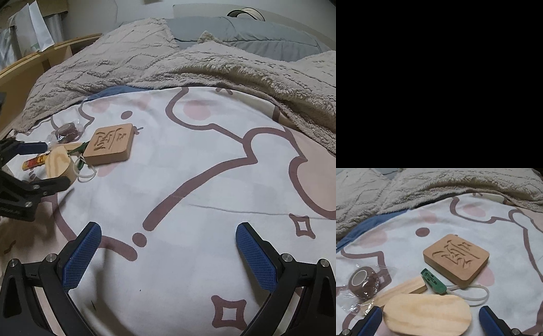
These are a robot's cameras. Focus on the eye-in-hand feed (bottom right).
(1) Quick one: depth of the spot at (449, 254)? Answer in mm.
Solution: Around 153 millimeters.
(2) what depth is the tape roll at (364, 282) at
Answer in mm.
Solution: Around 125 millimeters.
(3) Say the depth of the bed at (516, 229). Answer in mm.
Solution: Around 204 millimeters.
(4) the camera and the carved tile at (456, 258) less than 360 millimeters apart?
Solution: Yes.
(5) For this image, determine the depth of the oval block at (427, 316). Answer in mm.
Solution: Around 95 millimeters.
(6) From this vantage point, how far off is the clip at (433, 280)? Answer in mm.
Solution: Around 124 millimeters.
(7) Which is at less depth: the spot at (475, 324) or the spot at (401, 204)?
Solution: The spot at (475, 324).
(8) how far away is the spot at (451, 267) from the camera in this shot
Answer in mm.
Solution: Around 136 millimeters.
